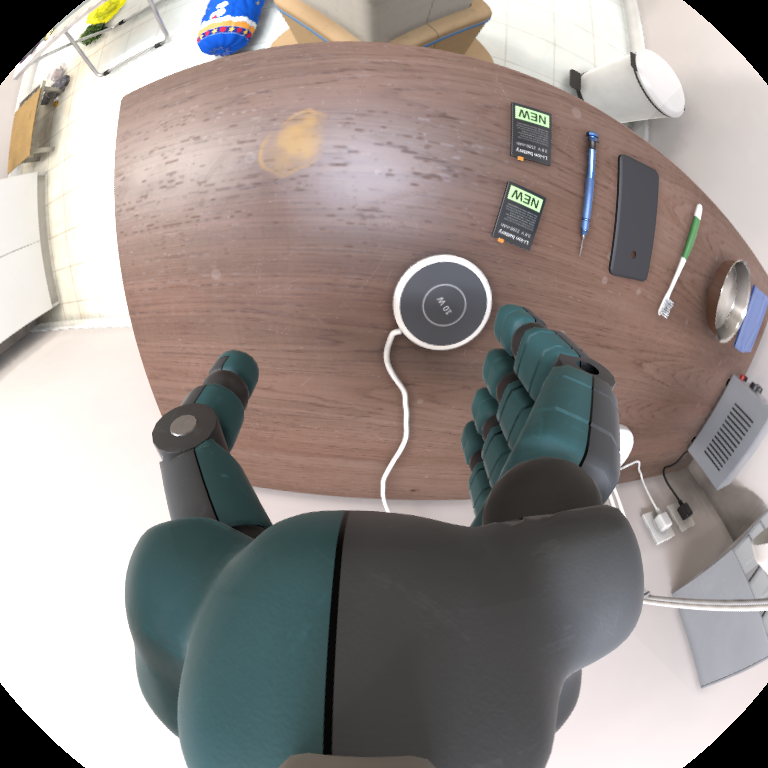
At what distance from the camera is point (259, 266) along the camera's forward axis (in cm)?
25.6

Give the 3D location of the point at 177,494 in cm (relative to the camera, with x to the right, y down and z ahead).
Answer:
(-6.8, 3.7, 7.6)

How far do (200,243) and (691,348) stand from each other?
73.2 cm

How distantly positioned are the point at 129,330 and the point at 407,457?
127.9cm

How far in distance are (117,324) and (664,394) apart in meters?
1.85

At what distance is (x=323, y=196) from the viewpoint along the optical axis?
22.3 centimetres

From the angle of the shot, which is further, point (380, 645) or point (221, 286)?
point (221, 286)

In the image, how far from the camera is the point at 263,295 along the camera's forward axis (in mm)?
273

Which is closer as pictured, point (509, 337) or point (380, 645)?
point (380, 645)

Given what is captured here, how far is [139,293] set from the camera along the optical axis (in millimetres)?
257

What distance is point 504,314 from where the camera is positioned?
0.14m

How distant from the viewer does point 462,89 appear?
0.528 feet

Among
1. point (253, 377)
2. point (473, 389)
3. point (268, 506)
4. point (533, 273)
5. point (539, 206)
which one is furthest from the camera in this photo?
point (268, 506)

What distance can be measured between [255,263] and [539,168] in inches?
11.62

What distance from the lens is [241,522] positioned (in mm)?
73

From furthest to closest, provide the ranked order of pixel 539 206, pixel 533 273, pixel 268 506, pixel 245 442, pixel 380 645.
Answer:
pixel 268 506, pixel 245 442, pixel 533 273, pixel 539 206, pixel 380 645

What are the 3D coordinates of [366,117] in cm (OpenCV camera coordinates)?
(-1.5, -23.2, 18.1)

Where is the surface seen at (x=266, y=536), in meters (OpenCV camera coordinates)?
(-0.015, 0.020, 0.032)

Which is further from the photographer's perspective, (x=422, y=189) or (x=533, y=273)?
(x=533, y=273)

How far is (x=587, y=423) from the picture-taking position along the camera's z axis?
5.9cm

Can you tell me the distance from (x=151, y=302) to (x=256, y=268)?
0.504 ft

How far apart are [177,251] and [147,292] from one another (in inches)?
2.84

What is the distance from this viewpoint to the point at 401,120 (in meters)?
0.18
